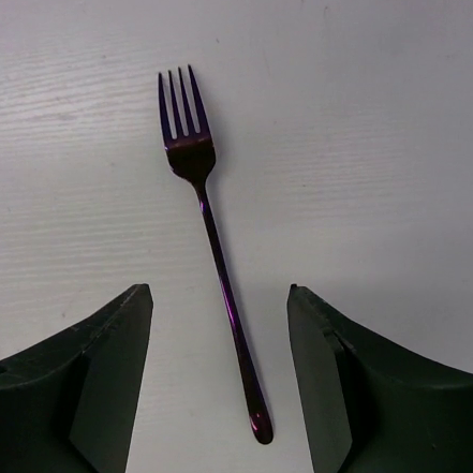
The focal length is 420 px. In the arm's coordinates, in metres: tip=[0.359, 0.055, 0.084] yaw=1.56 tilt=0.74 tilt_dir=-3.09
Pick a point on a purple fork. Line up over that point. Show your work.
Purple fork: at (219, 261)
Spot straight below the gripper: (227, 255)
Error right in the image ≈ -0.004 m
Error up in the image ≈ -0.002 m
Image right, in the arm's axes = (cos(yaw), sin(yaw)) = (cos(1.56), sin(1.56)) = (0.011, 1.000)
Image up, in the arm's axes = (-sin(yaw), cos(yaw)) = (-1.000, 0.011)
Move = error right * image right + error up * image up = -0.004 * (0.011, 1.000) + (-0.002) * (-1.000, 0.011) = (0.002, -0.004) m
Target = tip + move = (0.359, 0.055) + (0.002, -0.004) = (0.361, 0.051) m
Length of the move = sqrt(0.002^2 + (-0.004)^2) = 0.004 m
Lined up before moving (within 0.02 m)? 0.004 < 0.02, so yes
